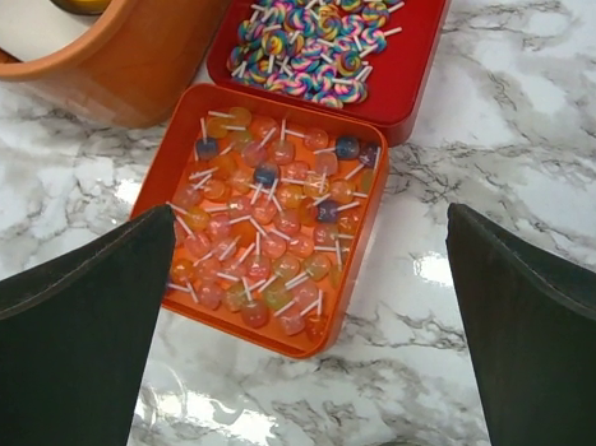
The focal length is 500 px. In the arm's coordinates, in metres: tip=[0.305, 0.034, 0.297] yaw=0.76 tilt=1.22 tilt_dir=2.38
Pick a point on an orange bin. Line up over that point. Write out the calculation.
Orange bin: at (123, 74)
Going straight down, the gripper lands at: (373, 290)
Error right in the image ≈ -0.177 m
Error up in the image ≈ 0.155 m
Image right, in the arm's axes = (cos(yaw), sin(yaw)) = (cos(0.76), sin(0.76)) = (0.725, 0.689)
Image up, in the arm's axes = (-sin(yaw), cos(yaw)) = (-0.689, 0.725)
Move = error right · image right + error up · image up = -0.177 · (0.725, 0.689) + 0.155 · (-0.689, 0.725) = (-0.235, -0.010) m
Goal = tip + move = (0.305, 0.034) + (-0.235, -0.010) = (0.070, 0.024) m
Distance to move = √((-0.235)² + (-0.010)²) = 0.235 m
Lined up before the move (within 0.02 m)? 0.235 ≥ 0.02, so no
